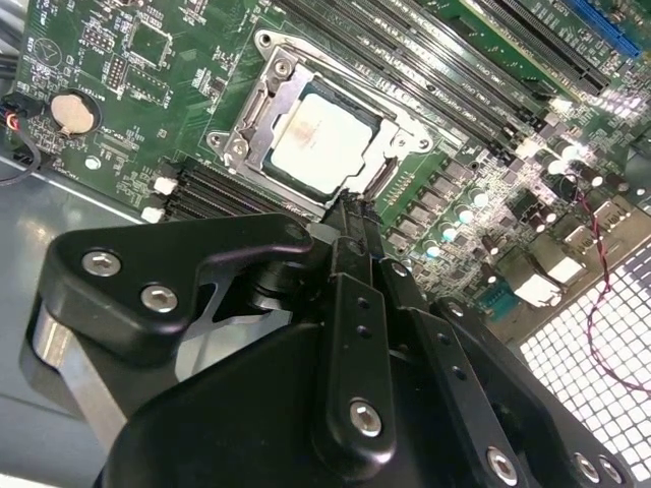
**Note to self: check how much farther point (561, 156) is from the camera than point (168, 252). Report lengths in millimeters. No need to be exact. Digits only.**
127

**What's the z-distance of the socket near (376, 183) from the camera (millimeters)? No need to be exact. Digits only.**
220

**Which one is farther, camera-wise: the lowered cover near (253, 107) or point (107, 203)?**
point (107, 203)

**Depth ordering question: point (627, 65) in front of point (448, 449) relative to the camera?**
no

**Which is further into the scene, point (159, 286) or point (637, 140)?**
point (637, 140)

